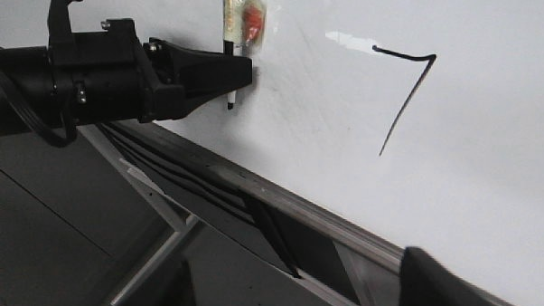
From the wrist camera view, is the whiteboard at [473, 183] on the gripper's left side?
no

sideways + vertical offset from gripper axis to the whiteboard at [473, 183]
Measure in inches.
4.3in right; 1.3in down

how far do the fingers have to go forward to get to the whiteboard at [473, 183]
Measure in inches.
about 5.8in

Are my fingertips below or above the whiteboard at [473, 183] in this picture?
below

